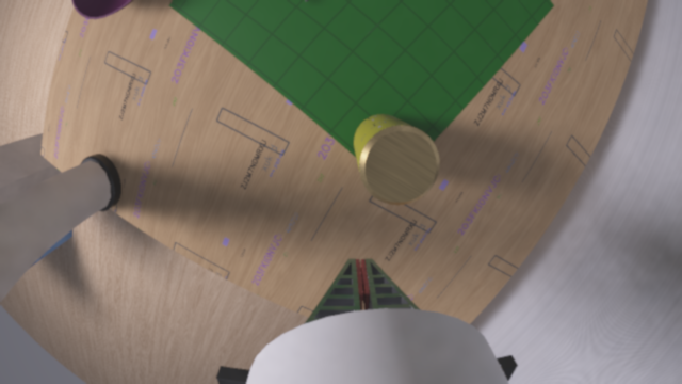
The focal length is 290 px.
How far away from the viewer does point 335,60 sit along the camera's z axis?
311 mm

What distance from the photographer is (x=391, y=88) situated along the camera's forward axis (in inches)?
12.64

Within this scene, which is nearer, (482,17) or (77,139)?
(482,17)

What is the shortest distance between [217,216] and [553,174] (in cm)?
48.2

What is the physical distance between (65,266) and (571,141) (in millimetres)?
2892

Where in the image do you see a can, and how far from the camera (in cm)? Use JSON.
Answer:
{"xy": [395, 159], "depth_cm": 22.5}

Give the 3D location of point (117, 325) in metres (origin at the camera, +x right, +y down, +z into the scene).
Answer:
(-1.812, 1.085, 1.734)

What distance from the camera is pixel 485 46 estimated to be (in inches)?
11.81

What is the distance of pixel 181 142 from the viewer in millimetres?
342

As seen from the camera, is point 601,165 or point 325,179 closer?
point 325,179

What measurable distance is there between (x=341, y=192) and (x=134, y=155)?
299 millimetres

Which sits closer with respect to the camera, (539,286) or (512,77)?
(512,77)

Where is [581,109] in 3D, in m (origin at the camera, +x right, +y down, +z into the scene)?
(0.352, -0.121, 0.319)

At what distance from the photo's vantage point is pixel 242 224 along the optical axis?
1.243 ft

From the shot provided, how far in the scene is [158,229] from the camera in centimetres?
38.4

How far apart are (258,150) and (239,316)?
1.589 m

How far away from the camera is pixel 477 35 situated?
0.971 feet

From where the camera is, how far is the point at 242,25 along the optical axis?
0.295m
